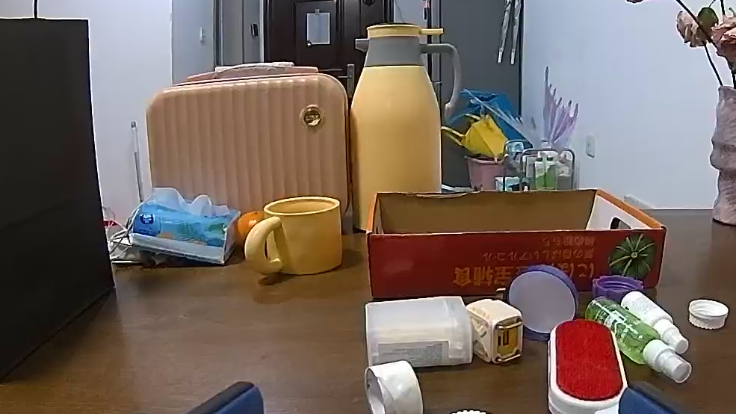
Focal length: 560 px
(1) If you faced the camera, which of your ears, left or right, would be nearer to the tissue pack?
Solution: right
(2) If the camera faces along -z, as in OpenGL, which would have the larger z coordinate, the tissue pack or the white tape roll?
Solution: the white tape roll
